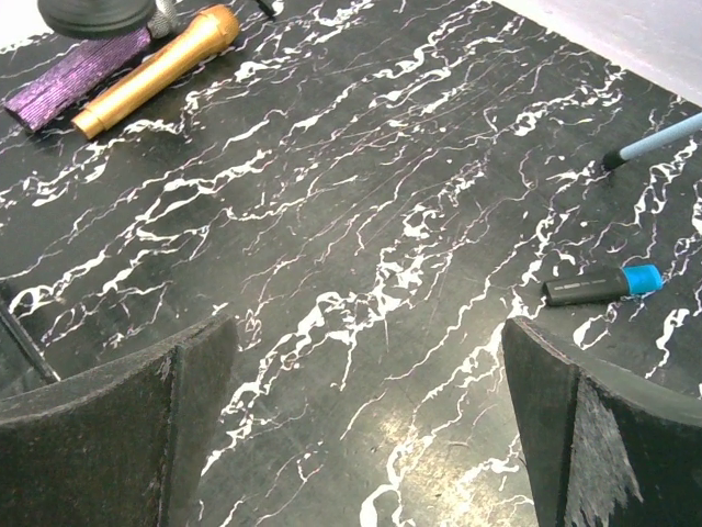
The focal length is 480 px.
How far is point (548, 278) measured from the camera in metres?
0.433

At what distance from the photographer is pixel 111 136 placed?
55.8cm

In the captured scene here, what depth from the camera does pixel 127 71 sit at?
2.018 feet

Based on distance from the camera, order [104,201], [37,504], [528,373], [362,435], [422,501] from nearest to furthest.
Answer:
[37,504], [528,373], [422,501], [362,435], [104,201]

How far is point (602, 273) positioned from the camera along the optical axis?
41.7 cm

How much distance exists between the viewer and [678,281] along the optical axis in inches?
16.63

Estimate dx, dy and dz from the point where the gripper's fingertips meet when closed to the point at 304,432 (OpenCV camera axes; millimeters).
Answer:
(-41, 113, 226)

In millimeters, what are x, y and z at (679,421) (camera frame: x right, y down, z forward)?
(45, 21, 60)

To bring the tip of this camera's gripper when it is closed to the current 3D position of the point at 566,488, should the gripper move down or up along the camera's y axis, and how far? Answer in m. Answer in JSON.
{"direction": "down", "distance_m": 0.028}

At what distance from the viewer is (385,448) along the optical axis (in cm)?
36.4

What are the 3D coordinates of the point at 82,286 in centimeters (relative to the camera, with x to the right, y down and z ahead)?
(-24.5, 2.1, 45.7)

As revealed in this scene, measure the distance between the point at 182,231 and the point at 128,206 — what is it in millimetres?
68

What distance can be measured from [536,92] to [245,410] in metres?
0.486

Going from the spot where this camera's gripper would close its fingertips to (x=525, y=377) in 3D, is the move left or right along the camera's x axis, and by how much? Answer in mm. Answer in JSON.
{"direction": "right", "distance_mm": 41}

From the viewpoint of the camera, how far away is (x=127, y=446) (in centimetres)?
9.1

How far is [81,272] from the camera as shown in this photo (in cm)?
46.5

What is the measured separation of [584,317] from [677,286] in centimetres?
10.2

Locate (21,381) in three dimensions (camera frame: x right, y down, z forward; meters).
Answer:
(-0.272, 0.098, 0.415)

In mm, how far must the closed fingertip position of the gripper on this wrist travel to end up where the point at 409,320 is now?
276

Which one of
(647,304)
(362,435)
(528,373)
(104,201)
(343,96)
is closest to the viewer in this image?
(528,373)

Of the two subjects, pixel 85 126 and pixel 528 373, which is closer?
pixel 528 373

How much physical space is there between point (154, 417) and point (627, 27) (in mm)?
700

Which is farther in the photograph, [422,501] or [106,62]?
[106,62]

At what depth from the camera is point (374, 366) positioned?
399mm

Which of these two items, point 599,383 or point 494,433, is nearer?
point 599,383

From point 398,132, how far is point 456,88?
0.107 m

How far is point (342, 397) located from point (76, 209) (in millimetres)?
338
